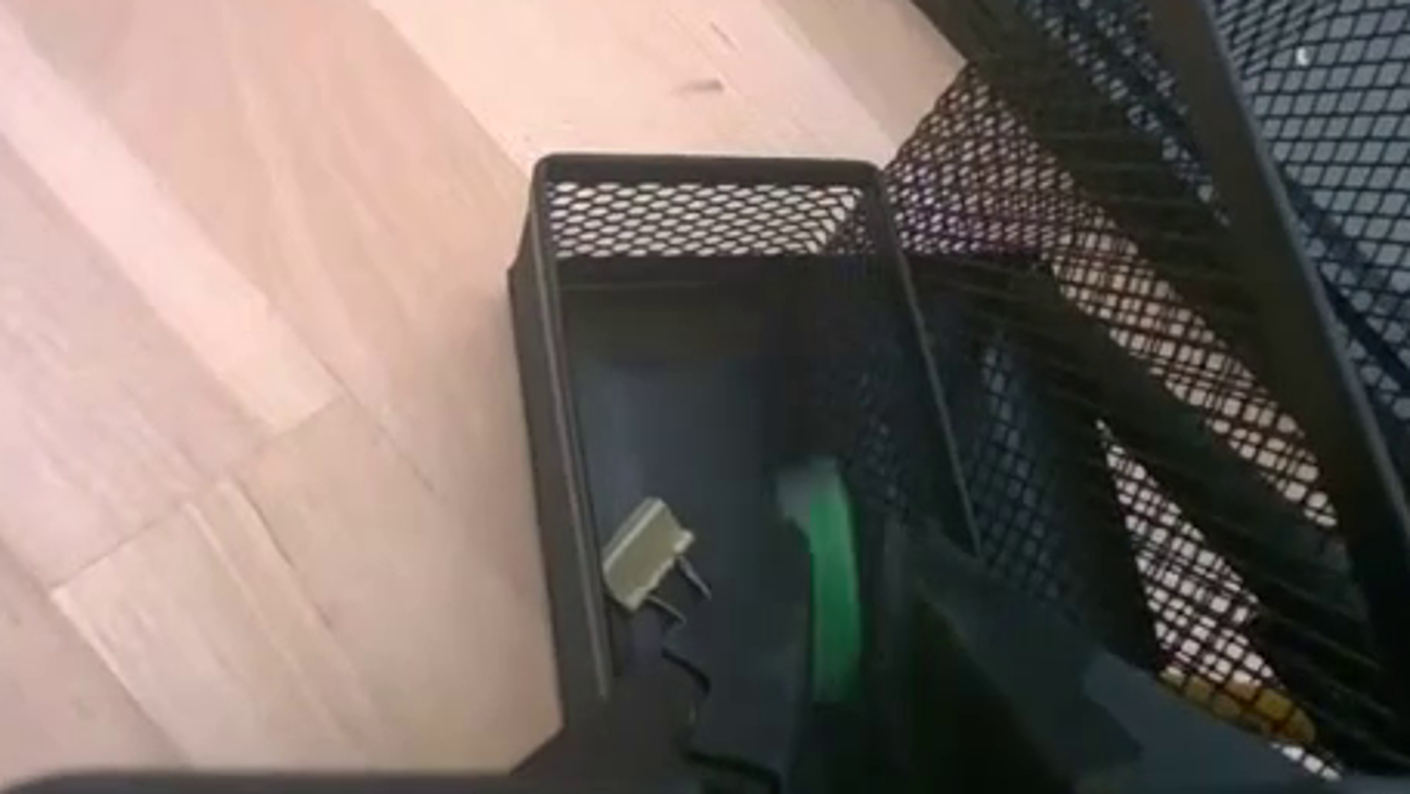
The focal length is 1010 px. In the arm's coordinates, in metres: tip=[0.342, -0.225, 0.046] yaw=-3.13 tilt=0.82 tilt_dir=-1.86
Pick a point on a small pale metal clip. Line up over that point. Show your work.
Small pale metal clip: at (647, 557)
Spot straight below the gripper: (717, 660)
Gap right in the image ≈ -0.014 m
Gap up in the image ≈ 0.014 m
Image right, in the arm's axes = (cos(yaw), sin(yaw)) = (cos(-3.13), sin(-3.13)) = (-1.000, -0.012)
Image up, in the arm's axes = (-sin(yaw), cos(yaw)) = (0.012, -1.000)
Move = gap right · image right + gap up · image up = -0.014 · (-1.000, -0.012) + 0.014 · (0.012, -1.000) = (0.014, -0.014) m
Target = tip + move = (0.342, -0.225) + (0.014, -0.014) = (0.356, -0.239) m
Distance to move = √(0.014² + (-0.014)²) = 0.01980 m
Lined up already (within 0.02 m)? 0.01980 < 0.02, so yes
